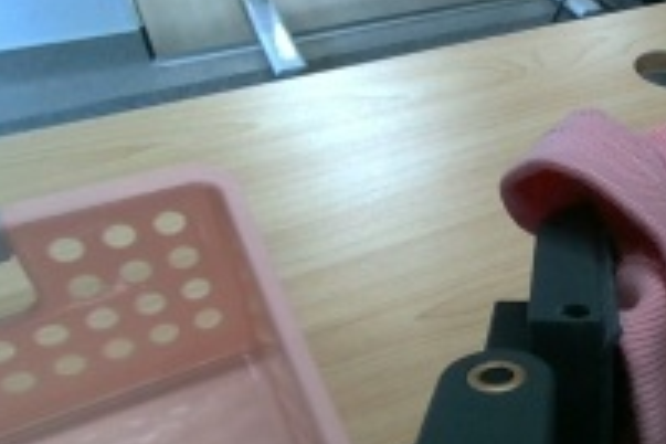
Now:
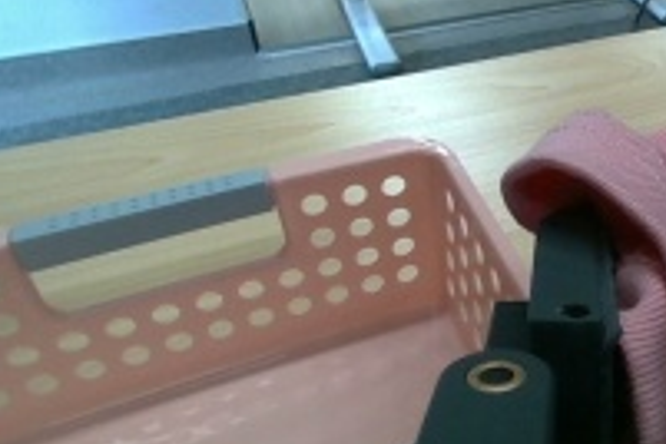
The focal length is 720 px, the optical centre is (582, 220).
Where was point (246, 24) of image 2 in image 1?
[138, 31]
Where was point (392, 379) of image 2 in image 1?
[188, 442]
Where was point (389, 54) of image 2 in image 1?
[295, 59]
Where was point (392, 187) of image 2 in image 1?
[168, 225]
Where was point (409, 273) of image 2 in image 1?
[209, 318]
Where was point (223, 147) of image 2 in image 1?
[23, 176]
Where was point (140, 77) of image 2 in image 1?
[20, 91]
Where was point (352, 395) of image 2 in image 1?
out of view
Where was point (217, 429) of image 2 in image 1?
out of view
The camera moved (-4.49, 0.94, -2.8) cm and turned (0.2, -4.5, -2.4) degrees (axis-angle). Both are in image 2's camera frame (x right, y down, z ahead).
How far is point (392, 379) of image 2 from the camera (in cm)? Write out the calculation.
In image 1: (188, 442)
Lens distortion: small
With the camera's turn undone = (188, 442) rotated by (-0.2, 4.5, 2.4) degrees = (250, 421)
Parallax in x = 250 − 392 = -142 px
Pixels from centre = 250 − 582 = -332 px
Depth = (focal length × move right − pixels from centre × move ahead) ÷ parallax = (720 × (-4.49) − (-332) × (-2.8)) ÷ (-142) = (-3232.8 − 929.6) ÷ (-142) = -4162.4 ÷ (-142) = 29.3 cm
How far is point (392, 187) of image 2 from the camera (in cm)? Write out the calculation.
In image 1: (168, 225)
Lens distortion: small
With the camera's turn undone = (168, 225) rotated by (-0.2, 4.5, 2.4) degrees = (240, 212)
Parallax in x = 240 − 392 = -152 px
Pixels from centre = 240 − 582 = -342 px
Depth = (focal length × move right − pixels from centre × move ahead) ÷ parallax = (720 × (-4.49) − (-342) × (-2.8)) ÷ (-152) = (-3232.8 − 957.6) ÷ (-152) = -4190.4 ÷ (-152) = 27.6 cm
